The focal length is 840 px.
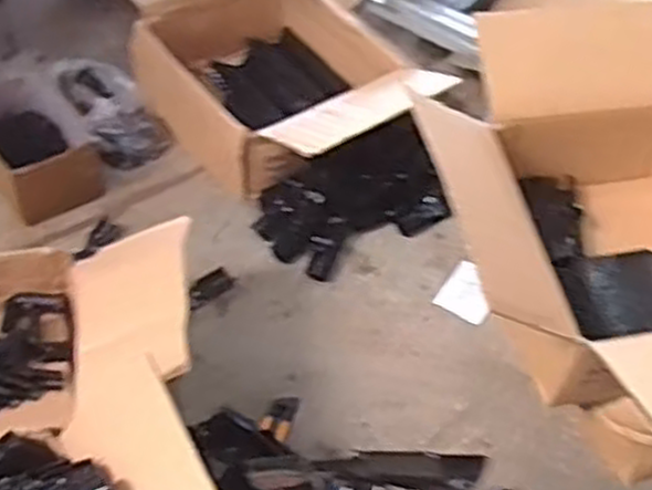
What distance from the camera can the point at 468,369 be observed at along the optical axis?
3.685 feet

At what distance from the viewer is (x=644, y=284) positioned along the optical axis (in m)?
1.04

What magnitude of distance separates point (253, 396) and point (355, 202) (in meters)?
0.33

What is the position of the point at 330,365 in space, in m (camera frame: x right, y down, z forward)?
(0.006, 0.159, 1.099)

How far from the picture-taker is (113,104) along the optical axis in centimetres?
135.1

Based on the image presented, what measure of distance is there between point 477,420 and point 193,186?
1.800ft

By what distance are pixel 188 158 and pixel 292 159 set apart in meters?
0.17

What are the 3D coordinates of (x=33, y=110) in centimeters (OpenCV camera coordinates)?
(-44.2, -20.0, 130.5)

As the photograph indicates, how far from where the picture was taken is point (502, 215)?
86.8cm

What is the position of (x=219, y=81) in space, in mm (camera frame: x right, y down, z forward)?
(-184, -275, 1495)

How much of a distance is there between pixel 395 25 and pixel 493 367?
70.9cm

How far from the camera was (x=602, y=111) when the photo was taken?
1012mm

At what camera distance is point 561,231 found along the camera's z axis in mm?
1102

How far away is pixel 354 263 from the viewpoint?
3.975 feet

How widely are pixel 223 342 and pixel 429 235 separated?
0.35 meters

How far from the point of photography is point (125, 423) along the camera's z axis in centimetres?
79.6

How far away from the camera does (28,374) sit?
978 millimetres

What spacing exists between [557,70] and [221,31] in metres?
0.62
